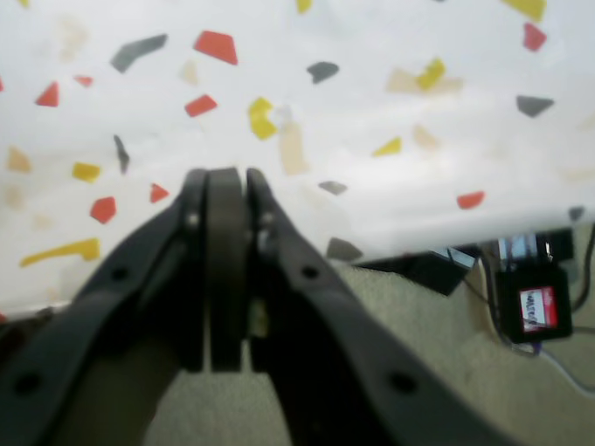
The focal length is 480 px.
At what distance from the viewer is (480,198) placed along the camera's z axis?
0.490ft

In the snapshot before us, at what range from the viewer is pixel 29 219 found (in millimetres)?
149

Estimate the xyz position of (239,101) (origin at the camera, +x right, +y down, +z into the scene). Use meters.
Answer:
(-0.019, -0.038, 0.150)

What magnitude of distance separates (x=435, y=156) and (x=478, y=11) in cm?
4.3

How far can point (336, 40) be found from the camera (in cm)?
14.7

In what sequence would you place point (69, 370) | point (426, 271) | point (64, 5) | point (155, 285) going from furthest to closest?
point (426, 271)
point (64, 5)
point (155, 285)
point (69, 370)

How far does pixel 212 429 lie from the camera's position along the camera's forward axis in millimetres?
1093

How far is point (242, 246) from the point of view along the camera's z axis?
0.317ft

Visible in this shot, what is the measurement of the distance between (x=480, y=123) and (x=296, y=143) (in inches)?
2.14

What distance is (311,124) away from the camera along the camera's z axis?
0.499 ft

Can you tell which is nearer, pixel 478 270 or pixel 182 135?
pixel 182 135

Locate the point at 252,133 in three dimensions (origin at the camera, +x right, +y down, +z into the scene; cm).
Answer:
(-1.5, -2.9, 15.2)

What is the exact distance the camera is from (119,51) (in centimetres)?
14.4

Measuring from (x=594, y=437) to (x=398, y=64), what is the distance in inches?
52.26

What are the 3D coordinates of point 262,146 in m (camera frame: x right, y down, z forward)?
(-0.012, -0.025, 0.153)

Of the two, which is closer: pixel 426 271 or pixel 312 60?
pixel 312 60

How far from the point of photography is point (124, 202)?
150 millimetres

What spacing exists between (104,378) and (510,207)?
123 millimetres

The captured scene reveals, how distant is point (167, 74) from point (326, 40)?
0.164ft

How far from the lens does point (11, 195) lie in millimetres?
147

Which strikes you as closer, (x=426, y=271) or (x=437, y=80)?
(x=437, y=80)

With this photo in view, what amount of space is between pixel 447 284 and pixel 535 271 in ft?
0.491

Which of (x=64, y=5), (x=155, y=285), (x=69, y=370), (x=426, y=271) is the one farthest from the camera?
(x=426, y=271)
